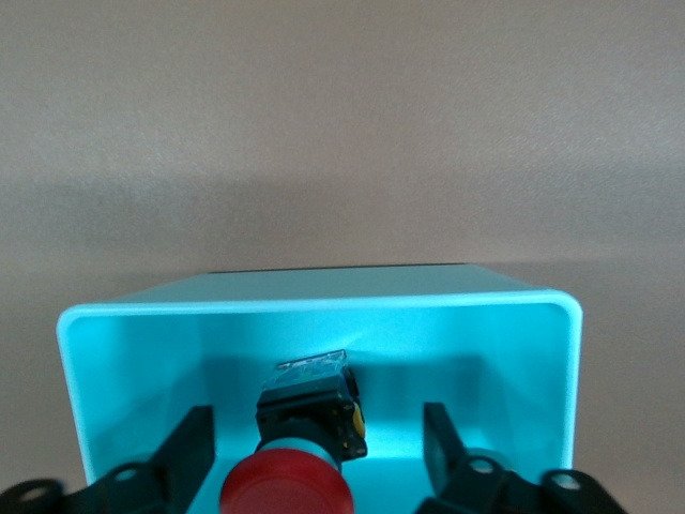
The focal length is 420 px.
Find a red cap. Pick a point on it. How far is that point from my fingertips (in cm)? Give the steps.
Where the fingertips would meet: pixel (319, 418), depth: about 16.4 cm
Red cap: pixel (279, 481), depth: about 10.7 cm
Forward = object depth - fingertip depth = 10.7 - 16.4 = -5.7 cm
Right of the fingertips: about -0.7 cm
Down from the fingertips: about -0.5 cm
Distance = sqrt(forward^2 + right^2 + down^2) = sqrt((-5.7)^2 + (-0.7)^2 + (-0.5)^2) = 5.8 cm
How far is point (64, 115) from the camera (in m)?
0.173
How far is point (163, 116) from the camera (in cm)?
17.1
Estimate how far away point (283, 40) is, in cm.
16.3
